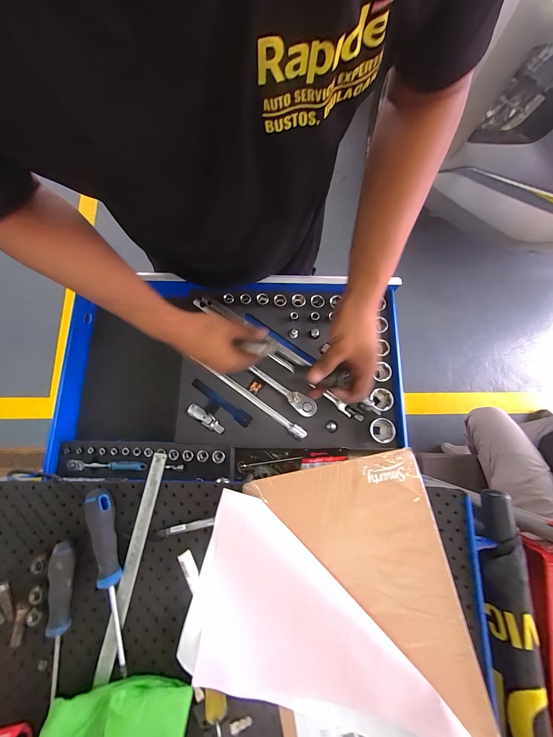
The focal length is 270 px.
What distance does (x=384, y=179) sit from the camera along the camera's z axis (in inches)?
12.33

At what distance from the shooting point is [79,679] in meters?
0.315

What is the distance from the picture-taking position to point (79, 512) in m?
0.354

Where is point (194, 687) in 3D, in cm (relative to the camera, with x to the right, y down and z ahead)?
(-9.4, 36.5, 30.6)

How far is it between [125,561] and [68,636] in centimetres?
10.3

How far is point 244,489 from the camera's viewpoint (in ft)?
1.177

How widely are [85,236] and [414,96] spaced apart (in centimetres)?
40.9

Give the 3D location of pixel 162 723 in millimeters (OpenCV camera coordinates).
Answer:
(-121, 379, 285)

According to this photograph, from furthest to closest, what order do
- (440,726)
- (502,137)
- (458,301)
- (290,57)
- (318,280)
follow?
(458,301) > (502,137) > (318,280) > (440,726) > (290,57)

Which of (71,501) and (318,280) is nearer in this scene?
(71,501)

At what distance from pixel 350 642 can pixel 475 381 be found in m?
1.422

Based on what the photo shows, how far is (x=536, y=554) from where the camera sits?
0.394 metres

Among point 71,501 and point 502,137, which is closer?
point 71,501

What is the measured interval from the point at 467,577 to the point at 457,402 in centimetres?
118.9

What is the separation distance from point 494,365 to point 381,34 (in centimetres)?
164.0

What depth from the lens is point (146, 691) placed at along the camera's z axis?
0.296 meters

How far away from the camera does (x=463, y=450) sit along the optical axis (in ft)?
3.755

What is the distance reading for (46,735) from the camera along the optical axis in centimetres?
27.5

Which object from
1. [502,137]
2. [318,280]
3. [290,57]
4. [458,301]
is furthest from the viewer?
[458,301]

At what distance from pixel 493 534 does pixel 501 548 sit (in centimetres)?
1.8

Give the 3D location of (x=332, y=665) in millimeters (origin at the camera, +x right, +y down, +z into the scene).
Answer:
(65, 344, 310)

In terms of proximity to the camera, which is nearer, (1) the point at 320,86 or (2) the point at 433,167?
(1) the point at 320,86

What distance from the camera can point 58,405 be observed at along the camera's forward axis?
1.480ft
